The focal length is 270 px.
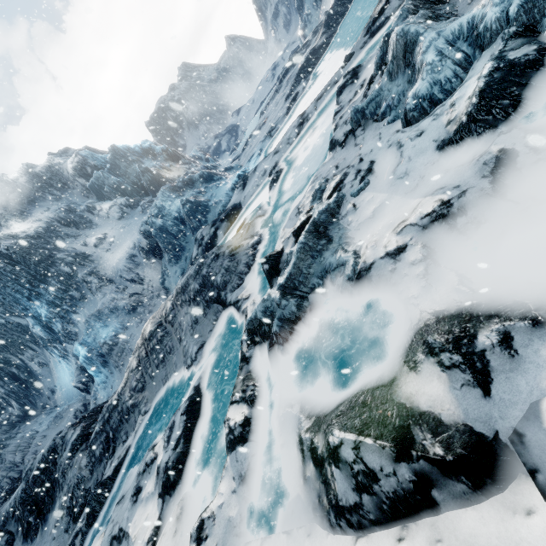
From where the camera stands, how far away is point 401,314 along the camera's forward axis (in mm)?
3967

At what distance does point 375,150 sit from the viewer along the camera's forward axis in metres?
6.59

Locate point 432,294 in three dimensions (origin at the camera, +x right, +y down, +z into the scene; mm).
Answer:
(2113, 287, 3605)

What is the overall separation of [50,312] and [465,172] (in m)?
36.4

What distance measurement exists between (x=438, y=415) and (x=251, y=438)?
140 inches

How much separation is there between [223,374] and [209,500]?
2979 mm

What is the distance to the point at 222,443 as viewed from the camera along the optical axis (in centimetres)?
611

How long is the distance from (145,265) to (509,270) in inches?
1051

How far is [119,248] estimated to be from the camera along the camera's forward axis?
3084 cm

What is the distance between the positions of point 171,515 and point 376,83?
38.3ft

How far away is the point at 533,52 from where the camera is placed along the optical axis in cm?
399

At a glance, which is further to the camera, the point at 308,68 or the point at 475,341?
the point at 308,68

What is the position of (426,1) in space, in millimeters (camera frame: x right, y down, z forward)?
(4015, -7084, 7117)

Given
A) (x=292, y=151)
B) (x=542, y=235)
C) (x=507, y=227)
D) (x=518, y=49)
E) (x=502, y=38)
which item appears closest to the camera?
(x=542, y=235)

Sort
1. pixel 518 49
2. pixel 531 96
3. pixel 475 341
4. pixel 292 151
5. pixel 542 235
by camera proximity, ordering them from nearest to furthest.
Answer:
pixel 475 341, pixel 542 235, pixel 531 96, pixel 518 49, pixel 292 151

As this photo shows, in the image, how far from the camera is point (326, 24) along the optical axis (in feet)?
79.7

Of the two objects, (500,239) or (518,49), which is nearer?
(500,239)

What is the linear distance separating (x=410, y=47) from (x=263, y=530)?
9601mm

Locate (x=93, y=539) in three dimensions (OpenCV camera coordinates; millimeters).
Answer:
(-6254, 9285, 9508)

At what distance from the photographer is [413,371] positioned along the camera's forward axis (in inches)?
121

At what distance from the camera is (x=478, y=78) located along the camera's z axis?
14.5 ft

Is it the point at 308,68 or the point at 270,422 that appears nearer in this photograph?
the point at 270,422

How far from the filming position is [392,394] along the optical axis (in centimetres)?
312
